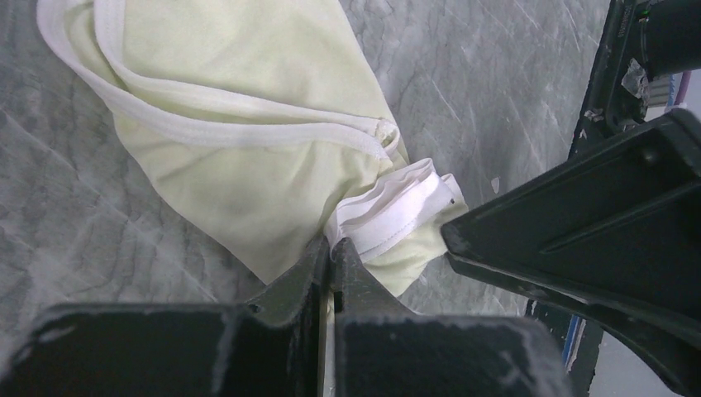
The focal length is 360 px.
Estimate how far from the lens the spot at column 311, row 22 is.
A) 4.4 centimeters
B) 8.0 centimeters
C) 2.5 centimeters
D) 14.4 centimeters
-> D) 14.4 centimeters
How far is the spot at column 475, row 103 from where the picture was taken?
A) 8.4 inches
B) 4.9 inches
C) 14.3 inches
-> A) 8.4 inches
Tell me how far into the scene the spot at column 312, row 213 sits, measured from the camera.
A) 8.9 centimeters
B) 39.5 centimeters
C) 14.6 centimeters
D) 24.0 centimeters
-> C) 14.6 centimeters
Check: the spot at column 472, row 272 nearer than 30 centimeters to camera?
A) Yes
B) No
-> A) Yes
